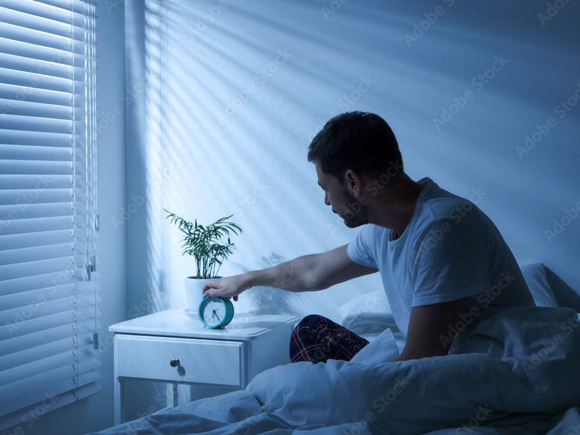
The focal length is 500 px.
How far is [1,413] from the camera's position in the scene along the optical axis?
5.42ft

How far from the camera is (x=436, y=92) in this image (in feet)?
6.16

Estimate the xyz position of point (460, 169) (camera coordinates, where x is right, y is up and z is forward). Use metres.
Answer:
(0.63, 0.18, 1.85)

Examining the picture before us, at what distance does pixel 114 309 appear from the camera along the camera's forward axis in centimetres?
226

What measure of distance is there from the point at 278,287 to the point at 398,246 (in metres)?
0.60

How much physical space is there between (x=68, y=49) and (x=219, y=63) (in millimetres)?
603

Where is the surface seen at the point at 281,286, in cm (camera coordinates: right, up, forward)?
(-3, -24, 174)

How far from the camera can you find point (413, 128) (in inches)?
75.1

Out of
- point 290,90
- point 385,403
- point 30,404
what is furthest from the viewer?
point 290,90

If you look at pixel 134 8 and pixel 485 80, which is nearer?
pixel 485 80

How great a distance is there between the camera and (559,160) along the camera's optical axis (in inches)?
68.6

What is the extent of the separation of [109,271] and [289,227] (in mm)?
834

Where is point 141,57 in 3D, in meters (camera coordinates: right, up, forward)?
(-0.68, 0.74, 2.31)

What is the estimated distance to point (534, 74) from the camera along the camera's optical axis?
5.80 ft

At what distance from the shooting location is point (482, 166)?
1.82 meters

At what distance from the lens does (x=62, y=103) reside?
1.94m

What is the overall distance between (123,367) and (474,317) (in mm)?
1307

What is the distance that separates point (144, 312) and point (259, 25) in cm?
138

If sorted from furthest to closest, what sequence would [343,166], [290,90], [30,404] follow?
[290,90]
[30,404]
[343,166]

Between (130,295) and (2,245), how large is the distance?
2.41ft

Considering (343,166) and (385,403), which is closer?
(385,403)

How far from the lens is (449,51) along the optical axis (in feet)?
6.11

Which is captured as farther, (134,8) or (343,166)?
(134,8)
